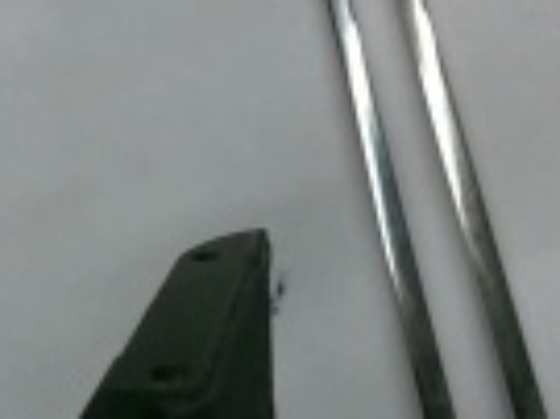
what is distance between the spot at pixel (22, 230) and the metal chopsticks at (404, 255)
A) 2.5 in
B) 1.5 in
A
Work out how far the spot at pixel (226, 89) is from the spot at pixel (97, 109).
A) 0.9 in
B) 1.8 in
A
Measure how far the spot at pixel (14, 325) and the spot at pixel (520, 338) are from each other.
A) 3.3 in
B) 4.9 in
A
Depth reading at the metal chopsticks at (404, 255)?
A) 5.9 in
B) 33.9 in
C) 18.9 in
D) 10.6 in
A
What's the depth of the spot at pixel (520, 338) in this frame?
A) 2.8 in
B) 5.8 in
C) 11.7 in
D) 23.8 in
B
